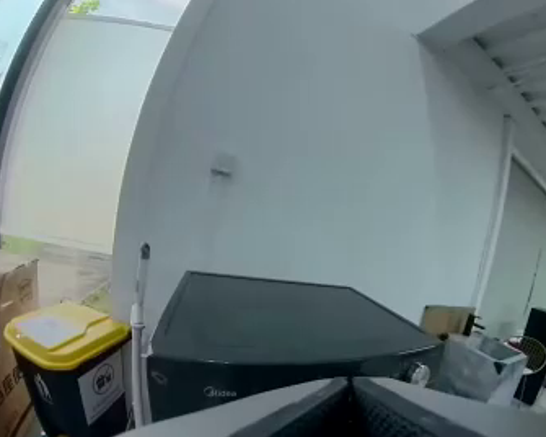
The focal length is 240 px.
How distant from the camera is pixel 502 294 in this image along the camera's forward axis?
1646 millimetres

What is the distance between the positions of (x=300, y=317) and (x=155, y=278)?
70.4cm

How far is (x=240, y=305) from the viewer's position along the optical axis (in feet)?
1.792

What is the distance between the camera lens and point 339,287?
2.853 ft

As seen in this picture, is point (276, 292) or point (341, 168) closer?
point (276, 292)

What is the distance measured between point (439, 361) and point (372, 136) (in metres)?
1.072

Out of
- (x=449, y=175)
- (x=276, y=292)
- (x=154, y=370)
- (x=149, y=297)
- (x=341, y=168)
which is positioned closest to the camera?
(x=154, y=370)

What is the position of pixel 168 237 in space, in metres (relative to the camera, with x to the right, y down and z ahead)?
(-0.415, 0.066, 0.992)

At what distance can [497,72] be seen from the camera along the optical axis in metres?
1.273

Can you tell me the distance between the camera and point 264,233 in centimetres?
106.7

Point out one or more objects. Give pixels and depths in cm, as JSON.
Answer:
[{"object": "washing machine", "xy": [264, 325], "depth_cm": 45.3}]

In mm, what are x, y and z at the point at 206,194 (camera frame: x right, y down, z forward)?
(-266, -96, 1018)

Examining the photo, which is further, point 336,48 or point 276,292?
point 336,48

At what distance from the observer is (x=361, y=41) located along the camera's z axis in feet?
3.668

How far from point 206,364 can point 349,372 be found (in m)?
0.228

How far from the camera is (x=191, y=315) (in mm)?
455

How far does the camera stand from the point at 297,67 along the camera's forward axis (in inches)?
42.07

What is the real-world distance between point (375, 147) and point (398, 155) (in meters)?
0.153
